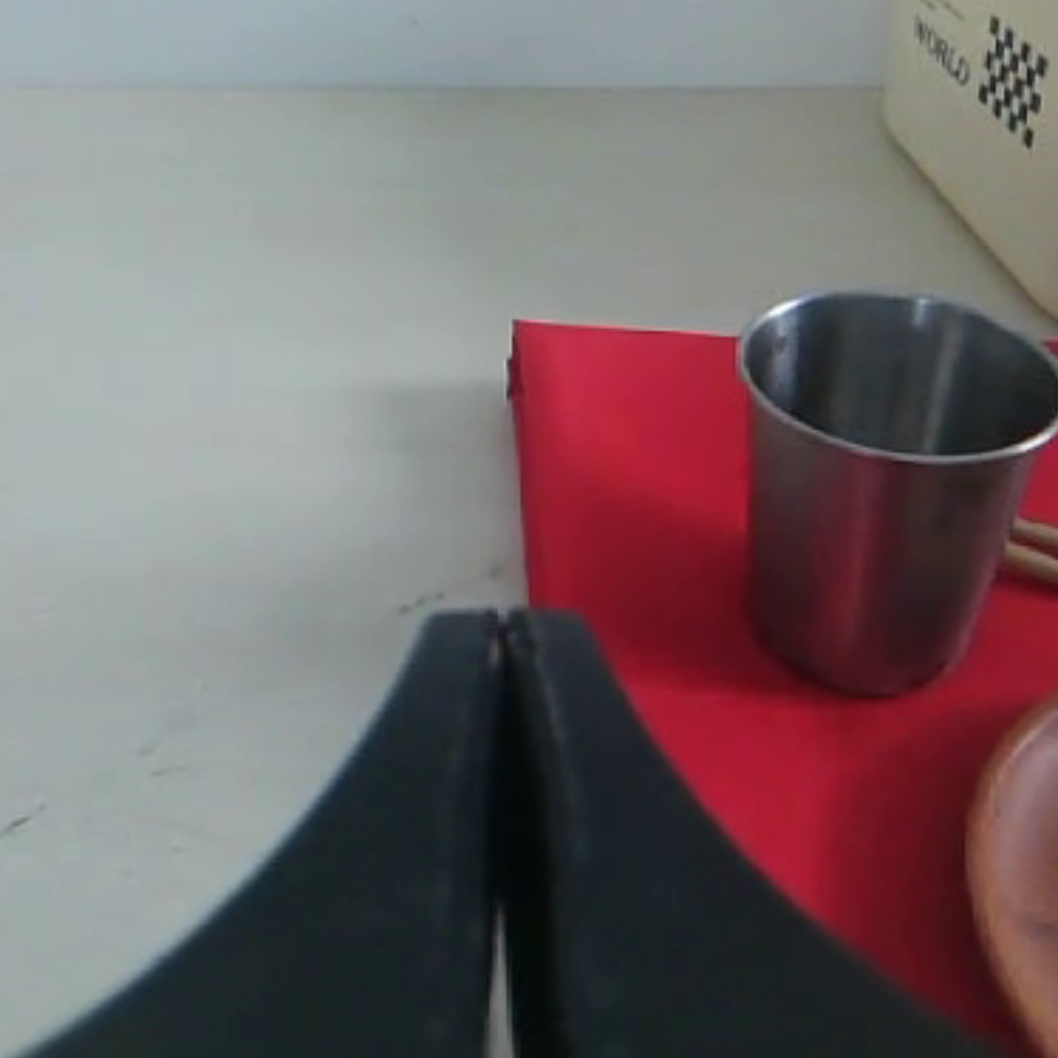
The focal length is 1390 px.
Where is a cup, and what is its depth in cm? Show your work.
Pixel: (906, 411)
Edge pixels: (905, 295), (905, 691)
Size in the image = 691 - 295 = 396 px
Physical size ≈ 9.7 cm
Distance = focal length × physical size / size in the image = 1390 × 9.7 / 396 = 34.0 cm
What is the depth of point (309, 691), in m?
0.349
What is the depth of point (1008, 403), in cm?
33.8
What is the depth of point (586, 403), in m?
0.432
